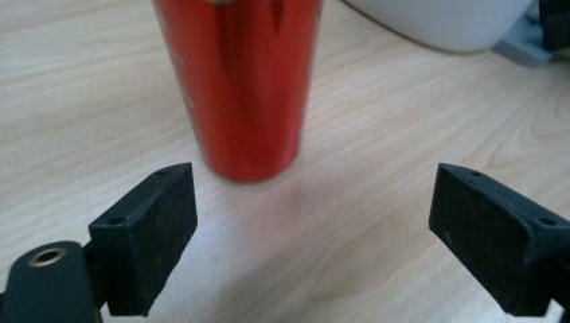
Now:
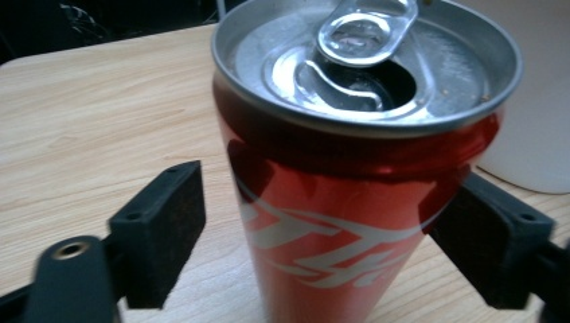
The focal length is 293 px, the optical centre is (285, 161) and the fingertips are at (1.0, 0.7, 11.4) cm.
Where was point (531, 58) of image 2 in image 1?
out of view
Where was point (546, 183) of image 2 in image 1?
[464, 41]
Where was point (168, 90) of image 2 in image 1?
out of view
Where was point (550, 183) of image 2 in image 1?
[469, 40]
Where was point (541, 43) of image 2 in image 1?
out of view
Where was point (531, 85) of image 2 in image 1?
out of view
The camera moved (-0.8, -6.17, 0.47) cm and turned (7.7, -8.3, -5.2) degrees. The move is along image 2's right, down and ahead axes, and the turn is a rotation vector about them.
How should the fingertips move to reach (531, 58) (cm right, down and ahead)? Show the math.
Match in image 1: out of view, so can't triangulate
Depth by eye ≈ 15.8 cm
Right of the camera = (x - centre x) · depth / focal length = (531 - 285) · 15.8 / 293 = 13.3 cm
Down from the camera = (y - centre y) · depth / focal length = (58 - 161) · 15.8 / 293 = -5.6 cm
From the fingertips = (right, down, depth) - fingertips = (13.3, -5.6, 15.8) - (1.0, 0.7, 11.4) = (12.3, -6.3, 4.4) cm
Between the fingers? no
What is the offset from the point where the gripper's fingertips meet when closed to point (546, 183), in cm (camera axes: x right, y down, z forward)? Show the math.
Match in image 1: (464, 41)
Lens distortion: small
Corrected for the turn = (464, 41) rotated by (-7.7, 8.3, 5.2) degrees = (528, 94)
Disparity in y = 94 - 183 = -89 px
Pixels from centre = 94 - 161 = -67 px
Depth = (focal length · move down - pixels from centre · move ahead) / disparity = (293 · (-6.17) - (-67) · 0.47) / (-89) = (-1807.81 - (-31.49)) / (-89) = -1776.32 / (-89) = 20.0 cm
Right of the camera ≈ 18.0 cm
Down from the camera ≈ 1.5 cm
From the fingertips = (right, down, depth) - fingertips = (18.0, 1.5, 20.0) - (1.0, 0.7, 11.4) = (17.0, 0.8, 8.6) cm
Between the fingers? no
